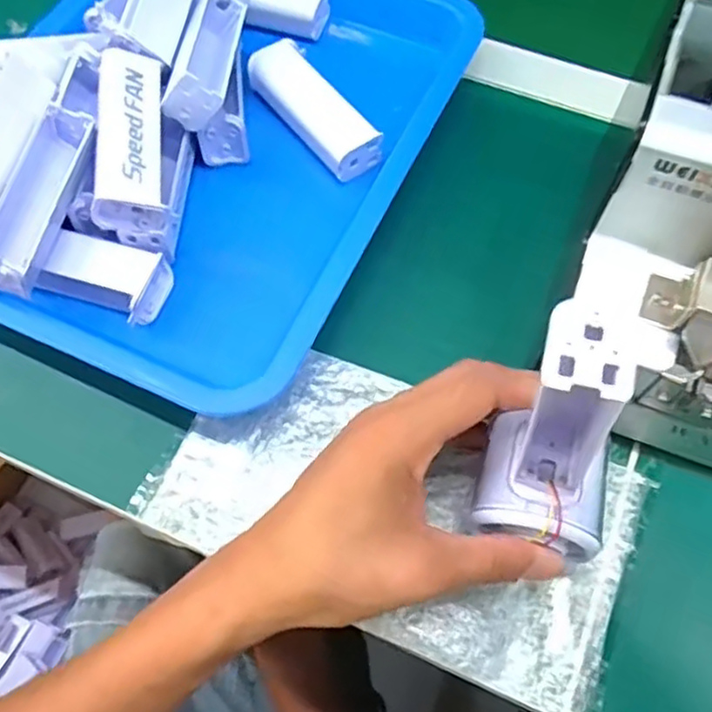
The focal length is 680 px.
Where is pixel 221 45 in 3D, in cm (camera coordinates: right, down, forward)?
(-8.7, -20.0, 43.7)

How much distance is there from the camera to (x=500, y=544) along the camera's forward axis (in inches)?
11.02

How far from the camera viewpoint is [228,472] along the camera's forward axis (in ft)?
1.101

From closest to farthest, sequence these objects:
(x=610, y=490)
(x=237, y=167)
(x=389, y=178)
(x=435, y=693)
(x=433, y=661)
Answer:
(x=433, y=661) → (x=610, y=490) → (x=389, y=178) → (x=237, y=167) → (x=435, y=693)

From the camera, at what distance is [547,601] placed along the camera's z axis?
12.38 inches

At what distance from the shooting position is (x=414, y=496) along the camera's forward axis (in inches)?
10.74

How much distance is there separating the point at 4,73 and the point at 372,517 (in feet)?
1.027

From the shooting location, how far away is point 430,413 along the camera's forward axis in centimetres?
27.6

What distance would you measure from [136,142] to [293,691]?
536 mm

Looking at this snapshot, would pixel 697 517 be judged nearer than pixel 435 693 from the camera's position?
Yes

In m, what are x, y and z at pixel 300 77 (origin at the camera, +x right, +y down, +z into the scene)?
(-0.035, -0.176, 0.428)

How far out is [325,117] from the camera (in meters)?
0.414

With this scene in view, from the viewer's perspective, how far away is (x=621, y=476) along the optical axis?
34.4 centimetres

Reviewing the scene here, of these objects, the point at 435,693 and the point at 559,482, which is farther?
the point at 435,693

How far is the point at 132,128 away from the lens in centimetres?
36.4

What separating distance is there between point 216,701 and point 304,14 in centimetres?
47.9

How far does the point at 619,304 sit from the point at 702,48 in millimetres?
123

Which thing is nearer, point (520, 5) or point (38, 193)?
point (38, 193)

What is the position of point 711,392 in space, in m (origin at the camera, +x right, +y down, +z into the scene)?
(0.151, 0.015, 0.288)

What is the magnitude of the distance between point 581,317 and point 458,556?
0.379ft

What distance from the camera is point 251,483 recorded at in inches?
13.21

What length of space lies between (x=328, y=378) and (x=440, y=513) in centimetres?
9.2

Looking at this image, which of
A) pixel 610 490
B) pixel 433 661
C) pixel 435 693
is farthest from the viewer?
pixel 435 693
